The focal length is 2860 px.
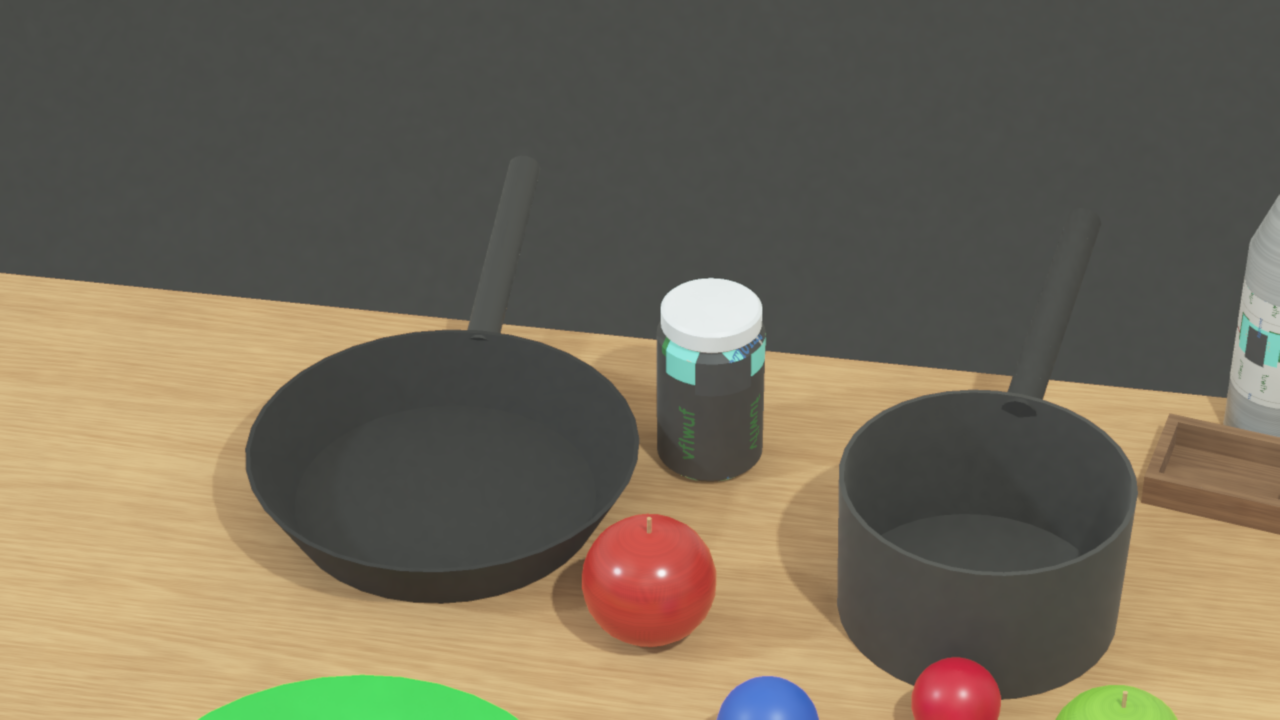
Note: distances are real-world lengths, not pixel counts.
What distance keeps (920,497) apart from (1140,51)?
219.7 cm

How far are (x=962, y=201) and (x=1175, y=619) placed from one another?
6.175 feet

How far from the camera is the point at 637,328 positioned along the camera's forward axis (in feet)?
10.864

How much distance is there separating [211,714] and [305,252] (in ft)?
6.209

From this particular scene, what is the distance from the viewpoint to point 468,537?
173.4cm

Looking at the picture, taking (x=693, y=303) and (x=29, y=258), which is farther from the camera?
(x=29, y=258)

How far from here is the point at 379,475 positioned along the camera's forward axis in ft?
5.851

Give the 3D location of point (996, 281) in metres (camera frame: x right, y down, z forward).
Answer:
(0.422, -0.093, 3.385)

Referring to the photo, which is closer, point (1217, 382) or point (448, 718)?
point (448, 718)

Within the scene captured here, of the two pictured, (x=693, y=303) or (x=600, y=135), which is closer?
(x=693, y=303)

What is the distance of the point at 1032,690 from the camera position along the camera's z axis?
1623 mm

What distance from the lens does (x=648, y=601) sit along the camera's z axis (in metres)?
1.615

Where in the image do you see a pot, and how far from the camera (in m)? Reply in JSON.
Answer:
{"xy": [989, 516], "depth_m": 1.748}

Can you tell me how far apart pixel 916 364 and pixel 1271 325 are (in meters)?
1.511

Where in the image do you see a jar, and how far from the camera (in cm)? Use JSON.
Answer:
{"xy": [710, 380], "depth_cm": 172.9}

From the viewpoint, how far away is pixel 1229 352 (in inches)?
128.67

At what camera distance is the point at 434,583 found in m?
1.662

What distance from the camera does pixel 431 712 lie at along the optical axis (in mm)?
1592

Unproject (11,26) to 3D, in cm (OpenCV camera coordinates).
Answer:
(-85.4, -45.3, 388.6)
